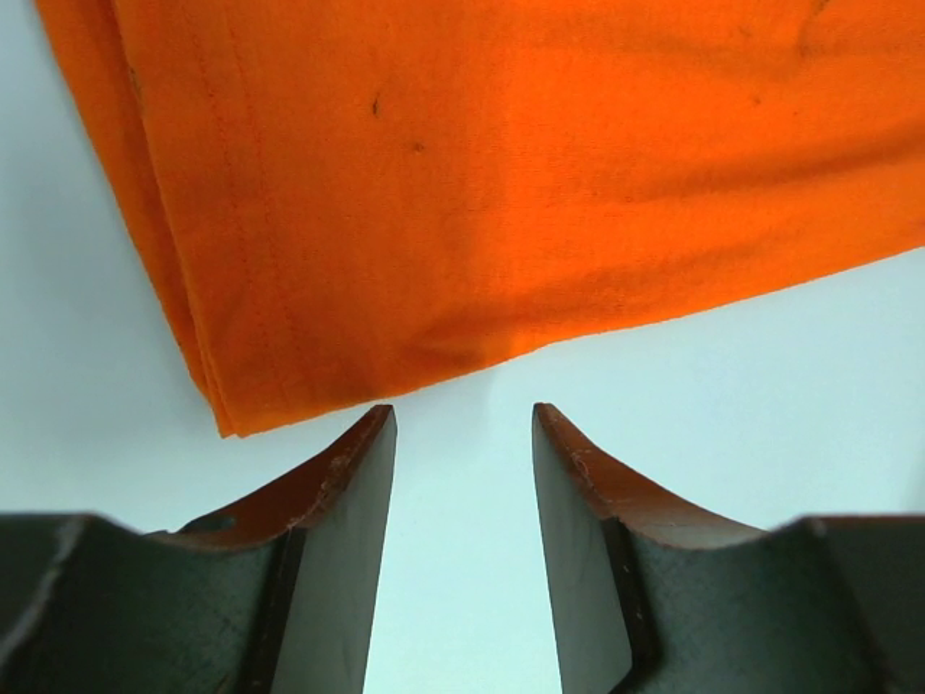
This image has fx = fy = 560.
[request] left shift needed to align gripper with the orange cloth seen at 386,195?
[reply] Yes
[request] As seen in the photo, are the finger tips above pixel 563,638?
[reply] Yes
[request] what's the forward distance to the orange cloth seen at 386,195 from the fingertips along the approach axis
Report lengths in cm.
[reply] 3.6
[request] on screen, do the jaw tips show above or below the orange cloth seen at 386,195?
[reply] Below
